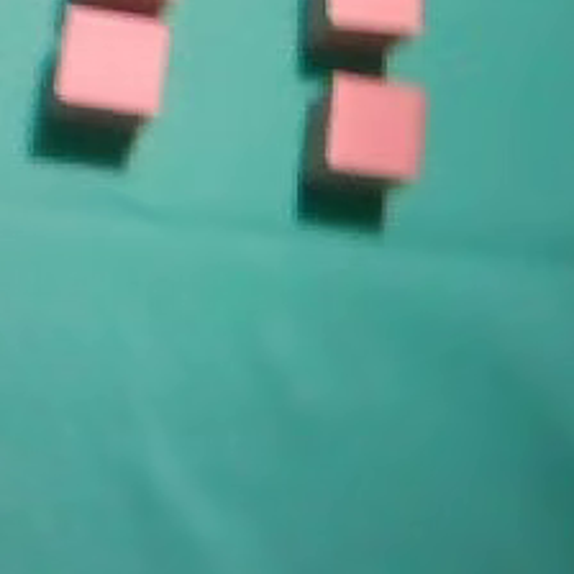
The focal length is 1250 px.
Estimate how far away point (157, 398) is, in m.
0.374
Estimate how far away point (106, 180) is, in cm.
38.2
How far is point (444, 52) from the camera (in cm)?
41.7
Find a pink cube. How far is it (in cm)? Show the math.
Position in the image: (114, 52)
Endpoints: (60, 57), (164, 75)
Span in the image = sqrt((164 - 60)^2 + (75 - 57)^2) = 106 px
Real span ≈ 3.0 cm
Depth = focal length * real span / span in the image = 1250 * 3.0 / 106 = 35.4 cm
